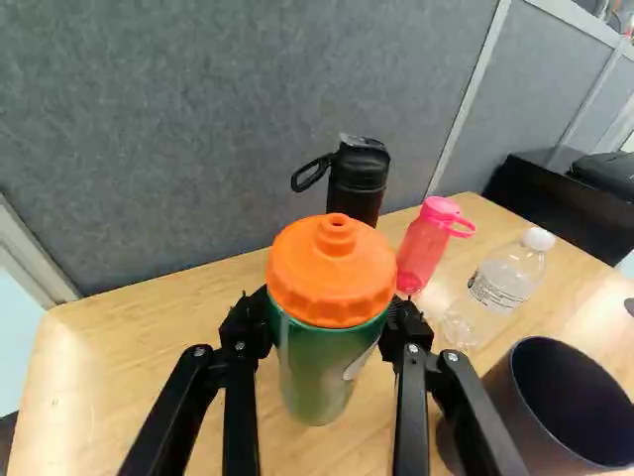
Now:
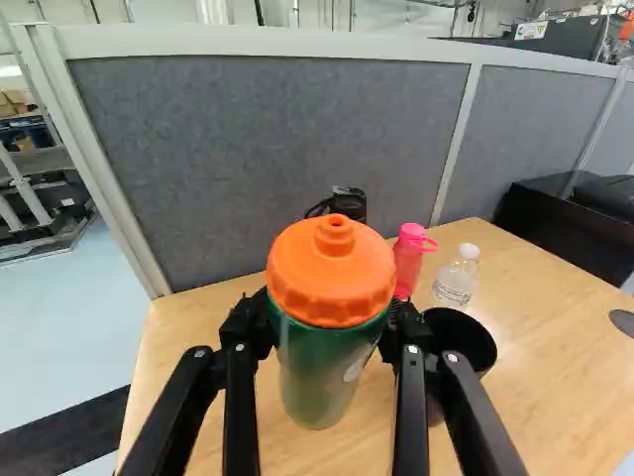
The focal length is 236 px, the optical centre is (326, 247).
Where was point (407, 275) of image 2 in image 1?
[421, 264]
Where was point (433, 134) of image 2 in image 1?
[447, 82]
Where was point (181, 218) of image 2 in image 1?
[81, 182]
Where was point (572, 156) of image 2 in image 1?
[559, 130]
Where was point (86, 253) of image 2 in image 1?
out of view
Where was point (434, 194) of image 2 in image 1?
[434, 163]
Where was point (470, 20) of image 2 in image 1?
out of view
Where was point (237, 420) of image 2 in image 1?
on the gripper
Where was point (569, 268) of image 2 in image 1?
[574, 250]
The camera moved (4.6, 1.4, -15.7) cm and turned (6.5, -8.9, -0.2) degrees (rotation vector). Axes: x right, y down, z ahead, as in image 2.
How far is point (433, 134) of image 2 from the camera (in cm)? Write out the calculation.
In image 1: (447, 82)
Lens distortion: small
Corrected for the turn = (447, 82) rotated by (-6.5, 8.9, 0.2) degrees = (487, 106)
Disparity in x = 487 - 433 = 54 px
Pixels from centre = 487 - 326 = 161 px
Depth = (focal length * move right - pixels from centre * move ahead) / disparity = (236 * 4.6 - 161 * (-15.7)) / 54 = (1085.6 - (-2527.7)) / 54 = 3613.3 / 54 = 66.9 cm
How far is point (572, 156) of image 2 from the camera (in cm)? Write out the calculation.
In image 1: (559, 130)
Lens distortion: too large to triangulate
Depth ~ 101.1 cm
